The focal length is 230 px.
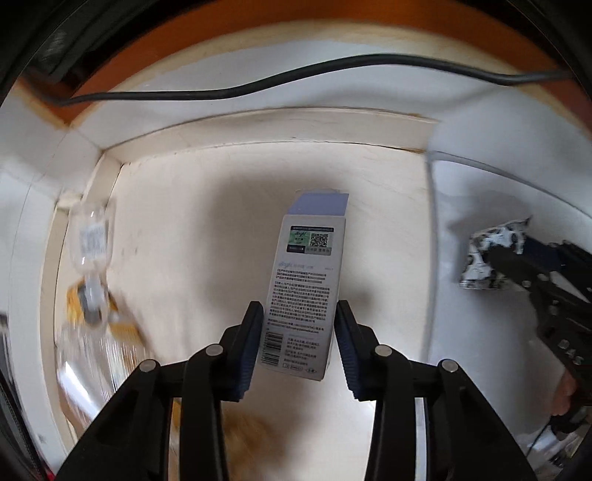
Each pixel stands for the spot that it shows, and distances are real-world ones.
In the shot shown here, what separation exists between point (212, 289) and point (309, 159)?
12.9 centimetres

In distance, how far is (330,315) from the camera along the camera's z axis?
0.303ft

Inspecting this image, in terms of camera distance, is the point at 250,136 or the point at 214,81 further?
the point at 250,136

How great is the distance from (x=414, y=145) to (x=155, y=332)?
0.895 ft

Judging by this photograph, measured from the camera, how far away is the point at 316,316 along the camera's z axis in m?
0.093

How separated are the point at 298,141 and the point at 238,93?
0.089 meters

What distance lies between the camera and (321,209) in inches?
4.39

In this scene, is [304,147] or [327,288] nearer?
[327,288]

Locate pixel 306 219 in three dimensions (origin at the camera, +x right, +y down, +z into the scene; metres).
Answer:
(0.006, -0.015, 0.108)

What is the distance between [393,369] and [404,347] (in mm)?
84

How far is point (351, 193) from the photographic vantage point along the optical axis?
6.37 inches

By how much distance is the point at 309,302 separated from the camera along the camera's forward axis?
96 millimetres

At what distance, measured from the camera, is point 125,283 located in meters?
0.184

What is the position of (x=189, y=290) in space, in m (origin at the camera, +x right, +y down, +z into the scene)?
(-0.085, 0.033, 0.168)

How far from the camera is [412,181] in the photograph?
0.155m

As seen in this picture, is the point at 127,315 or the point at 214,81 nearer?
the point at 214,81

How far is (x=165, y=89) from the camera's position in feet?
0.383

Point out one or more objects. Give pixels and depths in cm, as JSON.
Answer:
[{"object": "cream table", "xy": [178, 237], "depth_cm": 18.2}]
